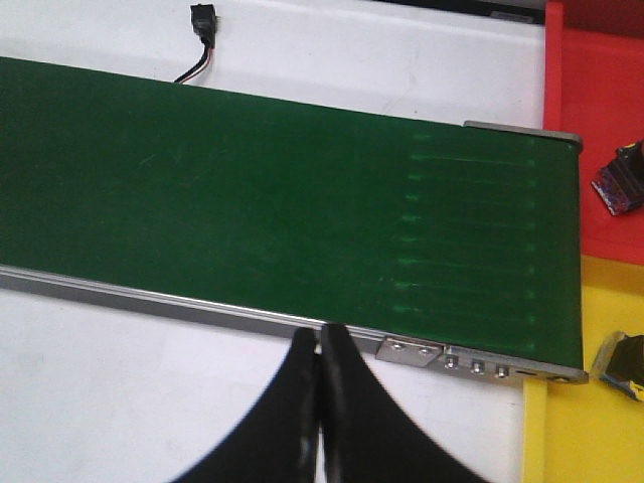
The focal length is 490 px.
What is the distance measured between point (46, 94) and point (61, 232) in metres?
0.11

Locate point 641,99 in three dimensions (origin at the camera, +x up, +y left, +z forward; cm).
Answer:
(11.3, -27.9, 43.1)

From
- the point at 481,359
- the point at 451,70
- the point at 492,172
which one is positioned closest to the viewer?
the point at 481,359

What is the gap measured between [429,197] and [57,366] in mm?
276

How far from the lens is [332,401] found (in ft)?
0.28

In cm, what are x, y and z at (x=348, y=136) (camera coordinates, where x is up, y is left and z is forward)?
(6.3, -2.0, 33.2)

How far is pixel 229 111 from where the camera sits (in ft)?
1.11

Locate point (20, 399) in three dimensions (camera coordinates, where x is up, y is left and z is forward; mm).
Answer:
(-114, 200, 335)

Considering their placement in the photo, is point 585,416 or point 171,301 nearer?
point 171,301

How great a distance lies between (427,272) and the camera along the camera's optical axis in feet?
0.97

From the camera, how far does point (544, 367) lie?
0.28 m

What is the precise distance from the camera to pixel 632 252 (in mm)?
343

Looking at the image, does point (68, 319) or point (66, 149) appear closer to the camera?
point (66, 149)

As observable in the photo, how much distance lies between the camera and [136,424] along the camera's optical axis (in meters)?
0.33

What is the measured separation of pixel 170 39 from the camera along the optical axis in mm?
455

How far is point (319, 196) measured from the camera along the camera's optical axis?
0.32m

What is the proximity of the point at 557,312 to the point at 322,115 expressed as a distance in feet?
0.63

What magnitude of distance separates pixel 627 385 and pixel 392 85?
28.6cm

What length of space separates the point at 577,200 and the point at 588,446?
15.8 centimetres

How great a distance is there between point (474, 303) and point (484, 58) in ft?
0.85

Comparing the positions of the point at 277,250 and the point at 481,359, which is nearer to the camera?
the point at 481,359

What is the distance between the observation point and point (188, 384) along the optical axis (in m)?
0.34

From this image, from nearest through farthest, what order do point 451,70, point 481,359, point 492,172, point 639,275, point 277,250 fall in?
1. point 481,359
2. point 277,250
3. point 492,172
4. point 639,275
5. point 451,70
